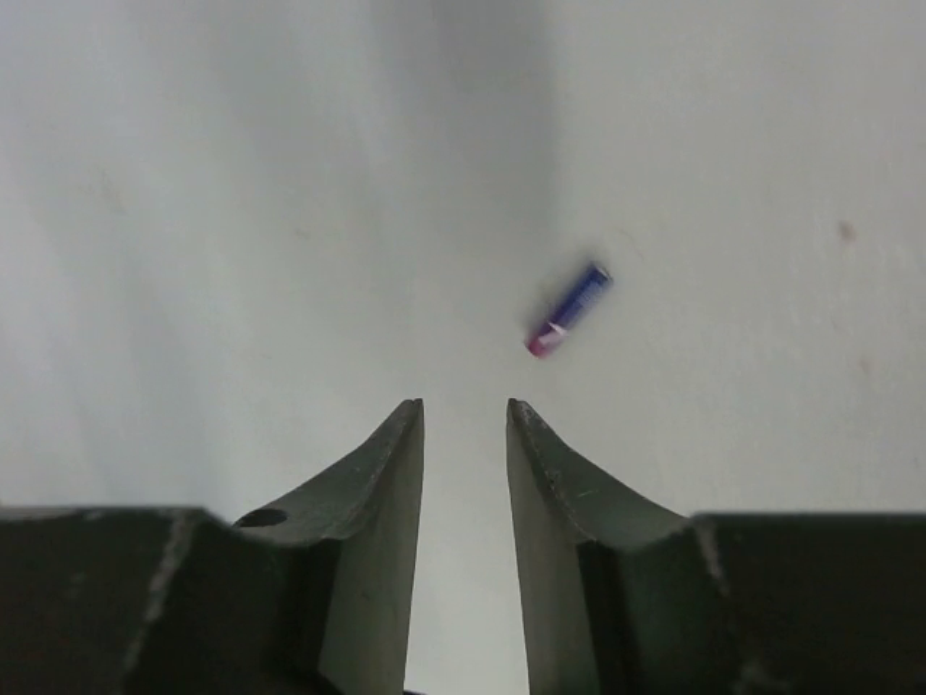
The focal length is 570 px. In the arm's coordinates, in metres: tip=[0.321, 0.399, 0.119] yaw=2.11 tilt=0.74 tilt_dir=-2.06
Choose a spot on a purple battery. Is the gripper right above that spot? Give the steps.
Purple battery: pixel (589, 285)
Where the gripper would land: (565, 335)
Gap right in the picture ~ 0.008 m
Gap up in the picture ~ 0.022 m
Picture right, in the arm's axes = (cos(yaw), sin(yaw)) = (cos(2.11), sin(2.11)) = (-0.513, 0.858)
Picture up, in the arm's axes = (-sin(yaw), cos(yaw)) = (-0.858, -0.513)
Move = gap right * picture right + gap up * picture up = 0.008 * (-0.513, 0.858) + 0.022 * (-0.858, -0.513) = (-0.023, -0.004) m
Target = tip + move = (0.321, 0.399) + (-0.023, -0.004) = (0.298, 0.395) m
Length of the move = sqrt((-0.023)**2 + (-0.004)**2) = 0.023 m
Lined up (within 0.02 m)? 0.023 >= 0.02, so no
